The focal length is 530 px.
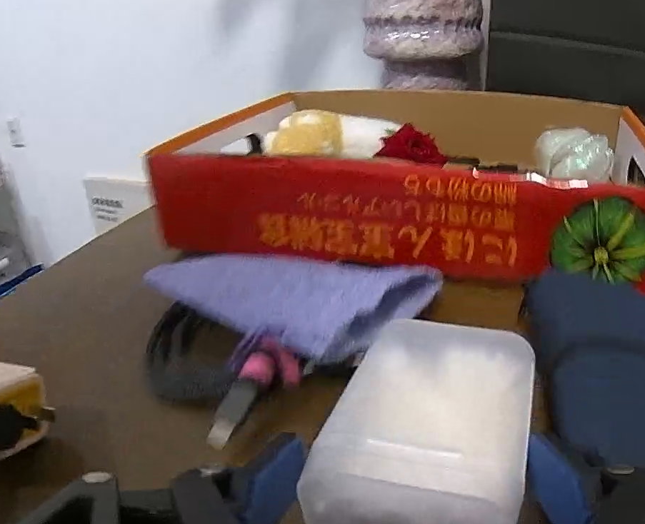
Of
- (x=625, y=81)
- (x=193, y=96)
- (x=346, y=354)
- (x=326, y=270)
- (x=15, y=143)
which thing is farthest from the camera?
(x=15, y=143)

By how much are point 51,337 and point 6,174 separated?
1.500 meters

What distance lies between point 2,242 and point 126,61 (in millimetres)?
1029

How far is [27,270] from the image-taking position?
1.525 m

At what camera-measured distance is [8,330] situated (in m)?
0.308

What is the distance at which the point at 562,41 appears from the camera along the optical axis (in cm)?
43.3

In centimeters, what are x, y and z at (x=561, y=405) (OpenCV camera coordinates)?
(7.7, 4.7, 15.6)

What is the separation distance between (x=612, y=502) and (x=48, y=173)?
1498 millimetres

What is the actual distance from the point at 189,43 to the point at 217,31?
7.2cm

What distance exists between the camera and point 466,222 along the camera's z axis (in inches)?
10.50

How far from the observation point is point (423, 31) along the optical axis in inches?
19.51

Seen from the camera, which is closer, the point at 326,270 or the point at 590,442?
the point at 590,442

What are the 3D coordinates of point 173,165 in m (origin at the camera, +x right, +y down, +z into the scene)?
(-0.095, -0.061, 0.323)

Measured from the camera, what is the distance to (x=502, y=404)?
131 mm

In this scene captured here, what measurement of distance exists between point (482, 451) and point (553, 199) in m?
0.163

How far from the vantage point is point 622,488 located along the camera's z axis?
73mm

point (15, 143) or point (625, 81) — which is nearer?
point (625, 81)

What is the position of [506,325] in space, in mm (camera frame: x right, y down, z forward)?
(91, 31, 252)

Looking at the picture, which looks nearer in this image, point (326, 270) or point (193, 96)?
point (326, 270)

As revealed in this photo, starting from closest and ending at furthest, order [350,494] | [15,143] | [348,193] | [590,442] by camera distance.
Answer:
[350,494], [590,442], [348,193], [15,143]

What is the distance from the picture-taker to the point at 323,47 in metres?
0.707

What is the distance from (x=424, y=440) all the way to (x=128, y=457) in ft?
0.451

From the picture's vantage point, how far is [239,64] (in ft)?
2.627
